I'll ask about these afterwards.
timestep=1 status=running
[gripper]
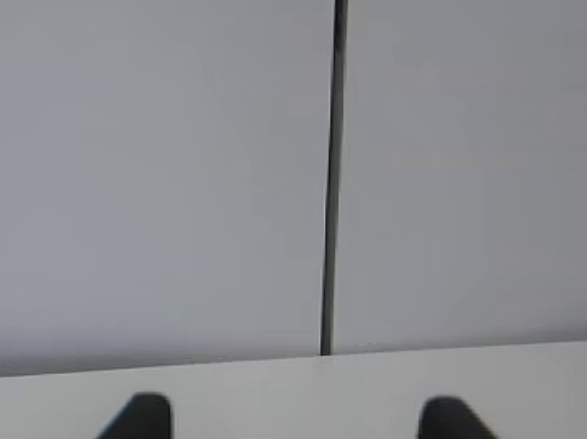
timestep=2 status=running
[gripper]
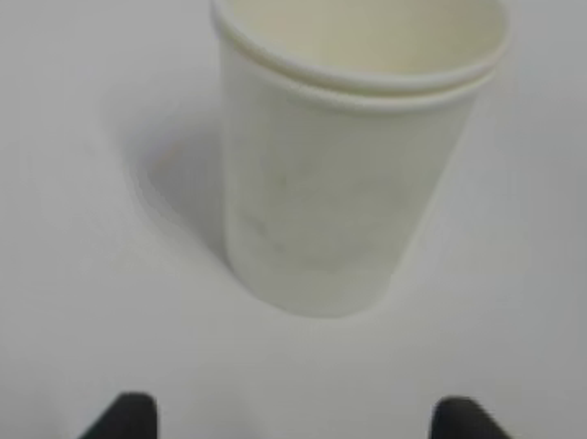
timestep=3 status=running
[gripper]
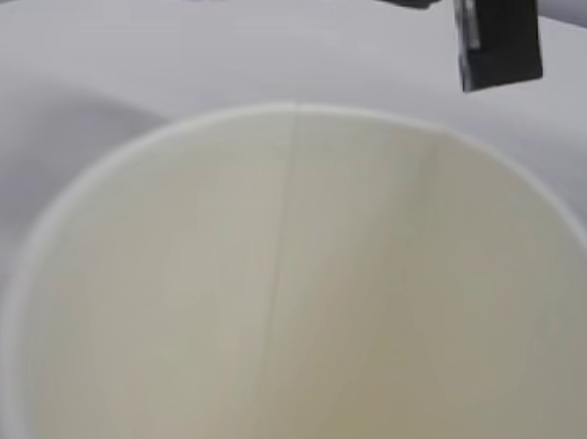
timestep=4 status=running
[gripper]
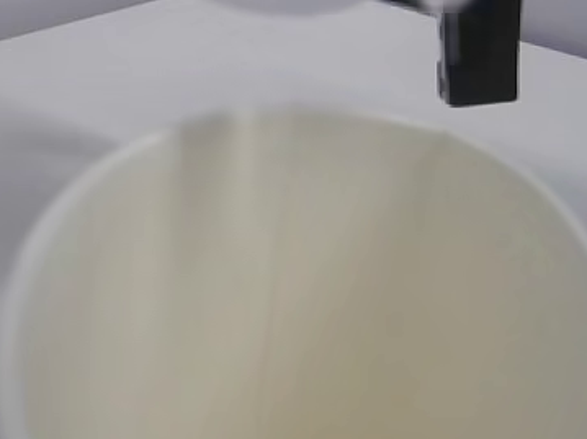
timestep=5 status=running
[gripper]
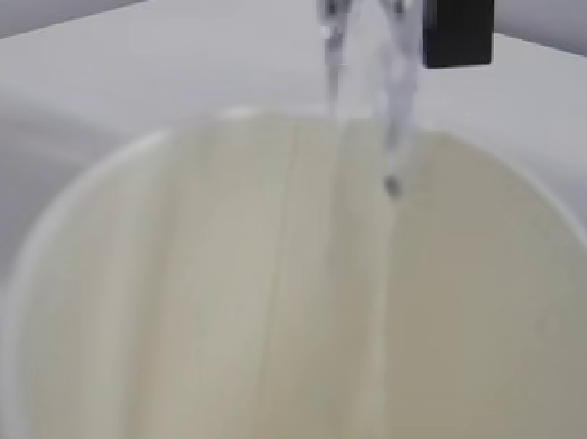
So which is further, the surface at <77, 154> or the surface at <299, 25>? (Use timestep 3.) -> Looks like the surface at <299, 25>.
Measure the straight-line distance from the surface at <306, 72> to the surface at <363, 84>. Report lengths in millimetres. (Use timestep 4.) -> That's roughly 36 mm.
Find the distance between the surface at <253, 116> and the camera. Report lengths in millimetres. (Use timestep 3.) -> Somewhere near 114 mm.
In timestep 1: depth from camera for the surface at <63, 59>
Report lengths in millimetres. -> 498 mm or so.
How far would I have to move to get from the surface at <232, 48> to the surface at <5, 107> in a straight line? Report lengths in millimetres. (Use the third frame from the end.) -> ~150 mm
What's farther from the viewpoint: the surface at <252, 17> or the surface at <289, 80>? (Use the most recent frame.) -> My answer is the surface at <252, 17>.
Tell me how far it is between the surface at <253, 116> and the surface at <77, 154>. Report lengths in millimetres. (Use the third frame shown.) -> The distance is about 228 mm.
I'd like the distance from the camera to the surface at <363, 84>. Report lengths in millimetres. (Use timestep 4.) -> Roughly 495 mm from the viewpoint.
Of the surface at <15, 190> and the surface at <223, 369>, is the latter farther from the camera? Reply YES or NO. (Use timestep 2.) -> NO
